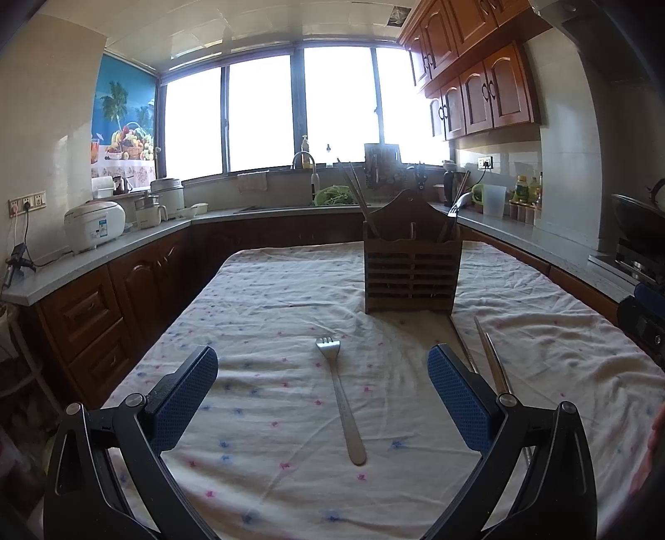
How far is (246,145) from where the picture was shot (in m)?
1.949

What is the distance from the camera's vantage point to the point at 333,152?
1.916 meters

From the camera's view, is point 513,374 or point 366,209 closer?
point 513,374

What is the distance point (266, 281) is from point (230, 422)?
0.356m

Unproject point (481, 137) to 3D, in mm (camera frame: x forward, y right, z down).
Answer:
(1225, 1031, -861)

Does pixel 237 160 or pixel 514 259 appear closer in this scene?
pixel 514 259

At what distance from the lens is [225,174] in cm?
196.7

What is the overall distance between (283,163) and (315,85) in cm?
76.5

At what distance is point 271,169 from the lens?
1.931 meters

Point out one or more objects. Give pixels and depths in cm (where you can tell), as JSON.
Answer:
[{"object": "wok", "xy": [640, 220]}, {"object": "wooden utensil holder", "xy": [412, 270], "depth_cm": 35.5}, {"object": "rice cooker", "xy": [94, 224]}, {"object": "cloth-covered table", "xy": [270, 291], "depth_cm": 48.3}, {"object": "metal fork", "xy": [341, 399], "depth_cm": 22.8}]

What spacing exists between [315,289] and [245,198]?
64.32 inches

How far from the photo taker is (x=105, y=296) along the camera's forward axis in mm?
721

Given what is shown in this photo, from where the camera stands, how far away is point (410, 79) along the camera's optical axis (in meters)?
1.588

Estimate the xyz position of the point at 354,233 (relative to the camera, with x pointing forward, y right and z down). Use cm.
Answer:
(141.6, 19.4, -22.0)

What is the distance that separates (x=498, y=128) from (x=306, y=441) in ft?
4.743

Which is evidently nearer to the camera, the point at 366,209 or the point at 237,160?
the point at 366,209

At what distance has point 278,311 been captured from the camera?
1.327 ft

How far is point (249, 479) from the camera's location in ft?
0.469
